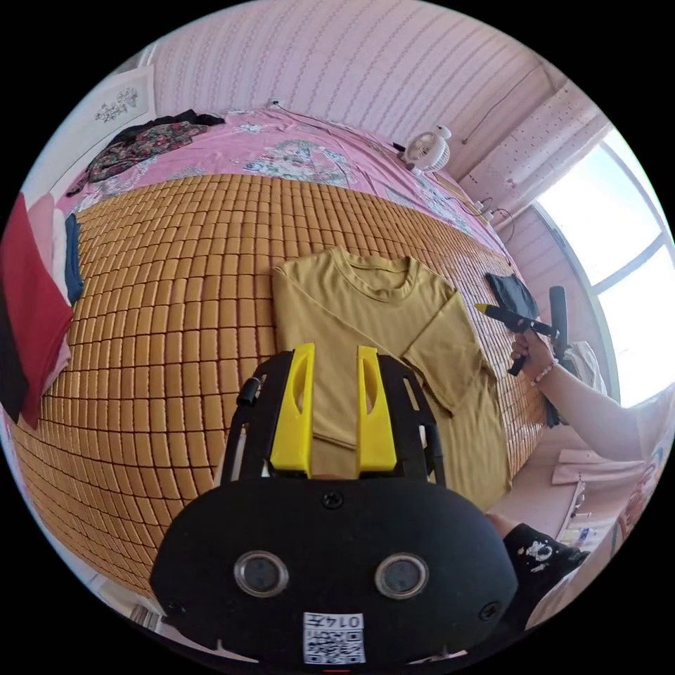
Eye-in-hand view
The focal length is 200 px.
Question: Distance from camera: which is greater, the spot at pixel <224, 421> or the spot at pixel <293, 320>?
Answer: the spot at pixel <293, 320>

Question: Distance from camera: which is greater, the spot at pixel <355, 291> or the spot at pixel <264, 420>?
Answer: the spot at pixel <355, 291>

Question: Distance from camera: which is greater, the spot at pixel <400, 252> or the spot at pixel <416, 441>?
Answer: the spot at pixel <400, 252>

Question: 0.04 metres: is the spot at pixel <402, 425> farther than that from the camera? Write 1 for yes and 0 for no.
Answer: 1

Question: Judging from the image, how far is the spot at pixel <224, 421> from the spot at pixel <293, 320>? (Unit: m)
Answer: about 0.170 metres

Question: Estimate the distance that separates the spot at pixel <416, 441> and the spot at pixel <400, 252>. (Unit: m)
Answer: about 0.484 metres

